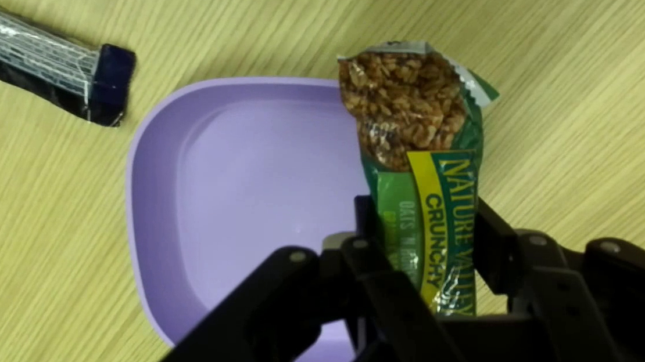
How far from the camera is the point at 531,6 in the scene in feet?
0.673

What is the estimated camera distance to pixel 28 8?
24.1 cm

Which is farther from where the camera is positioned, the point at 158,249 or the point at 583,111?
the point at 158,249

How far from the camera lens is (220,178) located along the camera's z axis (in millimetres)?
256

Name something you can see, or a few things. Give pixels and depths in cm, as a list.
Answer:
- granola bar (425, 205): 14.3 cm
- lilac dish (257, 170): 25.1 cm

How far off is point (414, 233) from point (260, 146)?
12.7 centimetres

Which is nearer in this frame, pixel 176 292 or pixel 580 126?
pixel 580 126

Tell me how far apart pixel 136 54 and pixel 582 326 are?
0.243 m

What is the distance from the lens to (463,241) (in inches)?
5.70

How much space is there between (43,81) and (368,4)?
0.176 metres

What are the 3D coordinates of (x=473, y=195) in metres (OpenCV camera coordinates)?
(0.052, 0.005, 0.144)

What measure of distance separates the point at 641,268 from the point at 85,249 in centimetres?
29.9

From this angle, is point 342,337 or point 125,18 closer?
point 125,18

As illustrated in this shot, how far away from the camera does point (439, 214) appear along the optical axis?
14.3 centimetres

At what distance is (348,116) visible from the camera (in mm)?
231

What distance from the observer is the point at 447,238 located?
14.4 centimetres

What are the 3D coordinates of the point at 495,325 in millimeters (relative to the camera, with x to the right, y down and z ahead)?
(37, 31, 90)

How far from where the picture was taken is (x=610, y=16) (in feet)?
0.661
